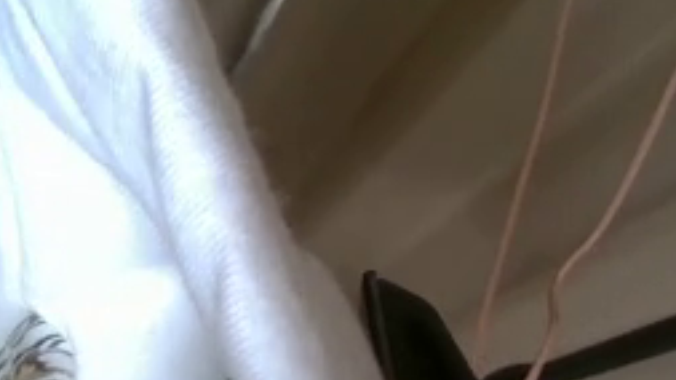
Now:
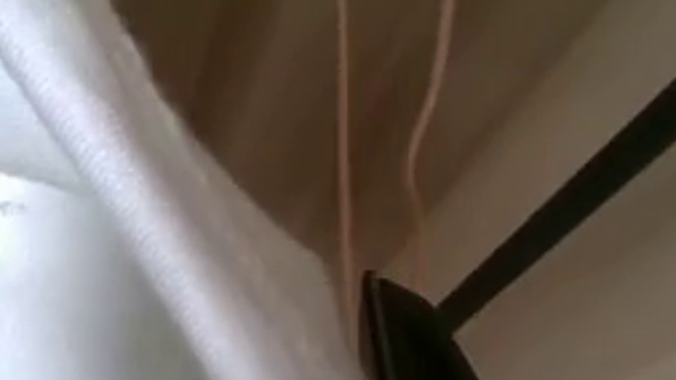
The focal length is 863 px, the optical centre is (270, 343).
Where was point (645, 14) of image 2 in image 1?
out of view
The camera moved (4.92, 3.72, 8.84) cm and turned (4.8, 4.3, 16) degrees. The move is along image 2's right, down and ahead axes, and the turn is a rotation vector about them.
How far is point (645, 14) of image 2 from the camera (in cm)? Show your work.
Match in image 1: out of view, so can't triangulate
Depth ≈ 52.9 cm
